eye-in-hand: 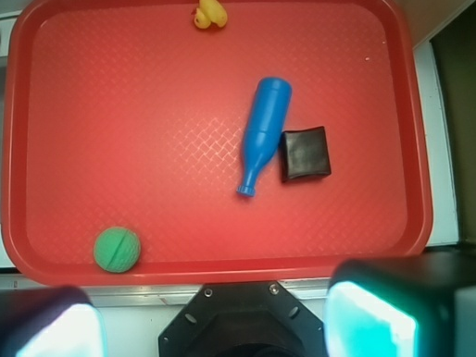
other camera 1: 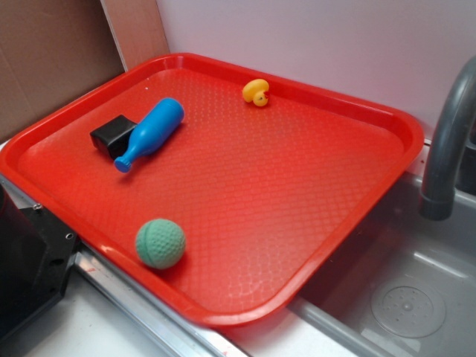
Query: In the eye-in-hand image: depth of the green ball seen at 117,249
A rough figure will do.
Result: ~24 centimetres
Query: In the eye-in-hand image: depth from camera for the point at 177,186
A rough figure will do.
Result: ~29 centimetres
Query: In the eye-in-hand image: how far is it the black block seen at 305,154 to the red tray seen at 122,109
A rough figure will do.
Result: ~18 centimetres
